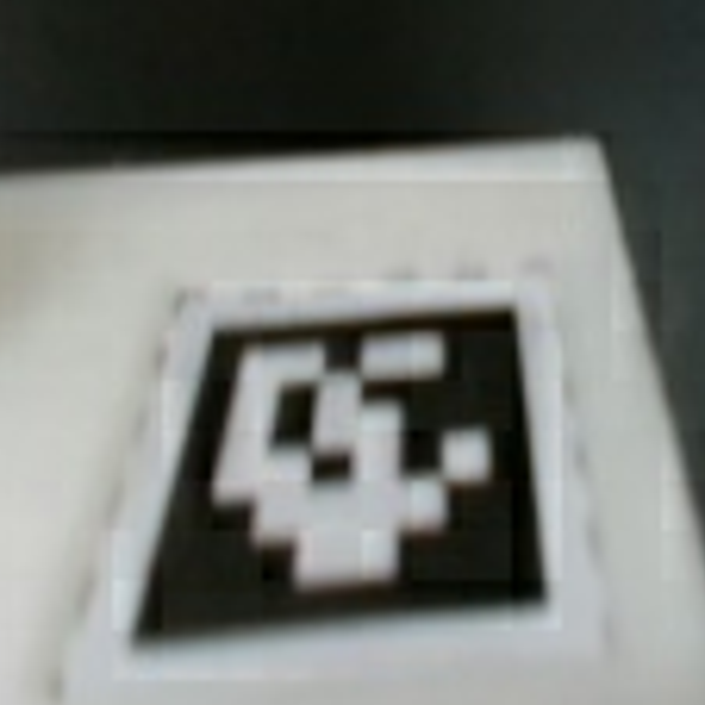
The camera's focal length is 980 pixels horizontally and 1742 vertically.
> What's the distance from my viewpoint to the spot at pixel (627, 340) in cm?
6.4 centimeters
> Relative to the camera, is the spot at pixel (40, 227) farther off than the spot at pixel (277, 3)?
No
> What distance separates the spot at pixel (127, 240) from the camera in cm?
7.4 centimeters
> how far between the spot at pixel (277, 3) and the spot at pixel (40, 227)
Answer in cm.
5.7 centimeters
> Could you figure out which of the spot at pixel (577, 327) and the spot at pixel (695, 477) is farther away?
The spot at pixel (695, 477)
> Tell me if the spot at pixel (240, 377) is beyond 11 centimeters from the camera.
No
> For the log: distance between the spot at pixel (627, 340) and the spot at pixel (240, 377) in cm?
2.5 centimeters
